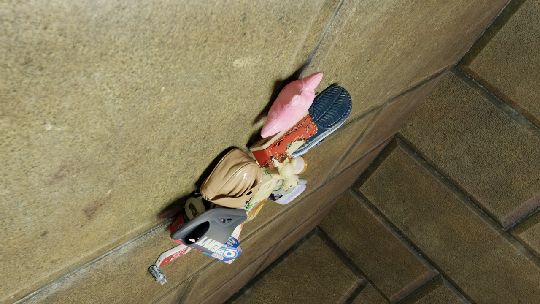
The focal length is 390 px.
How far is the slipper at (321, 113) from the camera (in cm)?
110.0
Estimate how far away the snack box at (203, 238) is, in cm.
104.1
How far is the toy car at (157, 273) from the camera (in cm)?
116.3
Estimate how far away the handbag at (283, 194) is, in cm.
148.3
